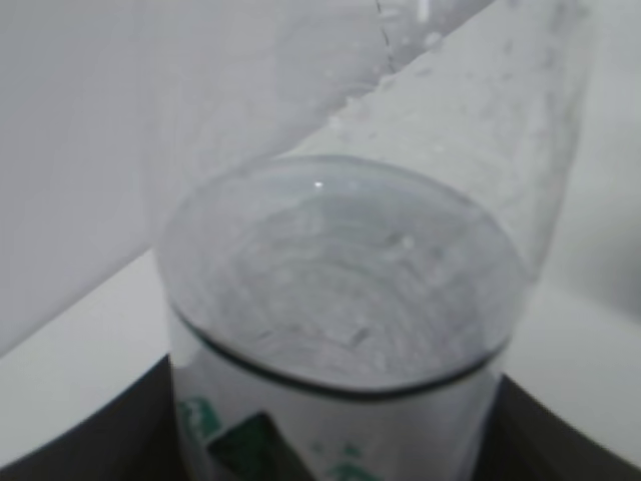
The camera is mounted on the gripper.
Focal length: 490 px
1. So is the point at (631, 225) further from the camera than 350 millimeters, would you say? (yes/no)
no
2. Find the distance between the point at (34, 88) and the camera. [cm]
I'd say 29.4 centimeters.
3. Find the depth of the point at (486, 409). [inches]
Maybe 3.5 inches.
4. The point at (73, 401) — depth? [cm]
Estimated at 28.1 centimeters.
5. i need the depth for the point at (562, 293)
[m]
I'd say 0.227 meters.
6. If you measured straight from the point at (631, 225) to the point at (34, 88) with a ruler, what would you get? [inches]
I'd say 13.2 inches.
